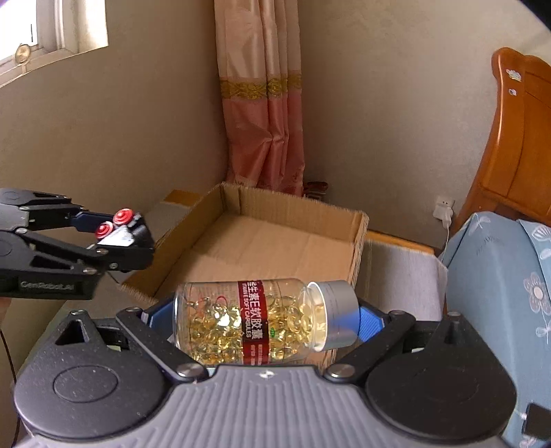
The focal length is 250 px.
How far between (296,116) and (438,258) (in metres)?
0.77

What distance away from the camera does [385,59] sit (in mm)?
659

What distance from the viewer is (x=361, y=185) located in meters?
1.02

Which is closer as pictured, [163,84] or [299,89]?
[163,84]

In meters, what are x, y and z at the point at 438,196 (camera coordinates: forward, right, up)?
(0.893, 0.725, 0.167)

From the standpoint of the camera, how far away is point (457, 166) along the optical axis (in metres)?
0.78

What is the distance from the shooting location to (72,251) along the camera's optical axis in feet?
0.36

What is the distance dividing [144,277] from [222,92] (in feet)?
1.85

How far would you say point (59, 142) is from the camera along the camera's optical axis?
0.30 m

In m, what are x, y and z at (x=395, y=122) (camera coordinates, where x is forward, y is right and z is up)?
(0.796, 0.479, 0.418)

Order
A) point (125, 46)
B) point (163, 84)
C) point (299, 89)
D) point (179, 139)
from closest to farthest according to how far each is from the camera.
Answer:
point (125, 46)
point (163, 84)
point (179, 139)
point (299, 89)

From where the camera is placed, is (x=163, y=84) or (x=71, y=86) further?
(x=163, y=84)

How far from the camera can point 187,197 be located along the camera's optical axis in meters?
0.52

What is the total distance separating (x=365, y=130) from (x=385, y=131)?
0.08m

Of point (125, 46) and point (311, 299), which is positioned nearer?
point (311, 299)

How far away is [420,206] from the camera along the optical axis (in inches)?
37.82

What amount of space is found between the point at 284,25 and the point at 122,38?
0.39m

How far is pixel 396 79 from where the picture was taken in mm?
690

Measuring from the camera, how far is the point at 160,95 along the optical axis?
1.597 feet

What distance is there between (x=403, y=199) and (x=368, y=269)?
0.77m

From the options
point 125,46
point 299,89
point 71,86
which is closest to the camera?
point 71,86

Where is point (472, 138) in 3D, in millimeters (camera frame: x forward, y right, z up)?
(673, 778, 367)

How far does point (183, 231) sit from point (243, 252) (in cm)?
9.7
